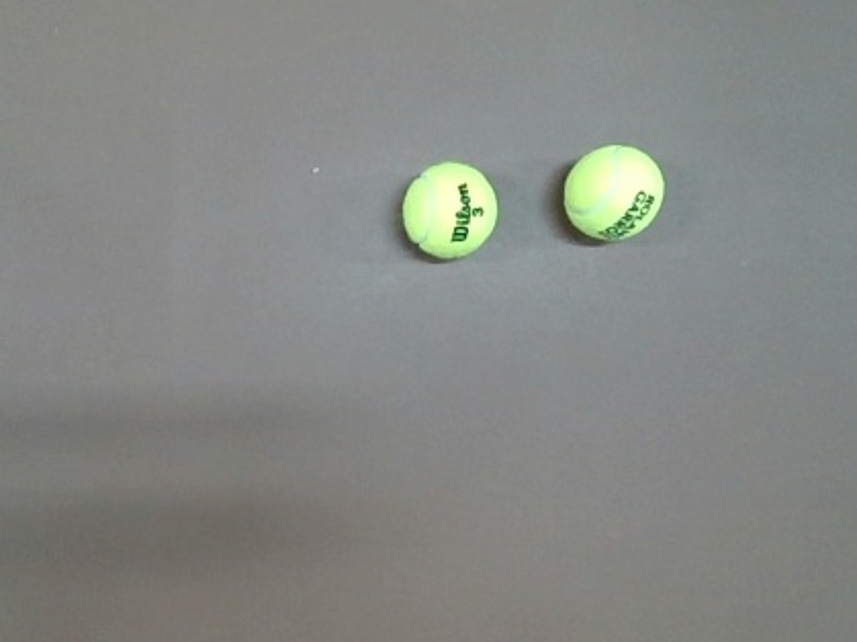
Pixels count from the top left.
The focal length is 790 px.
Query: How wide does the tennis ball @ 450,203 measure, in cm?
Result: 6.7 cm.
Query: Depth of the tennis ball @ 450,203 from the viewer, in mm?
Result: 556 mm.
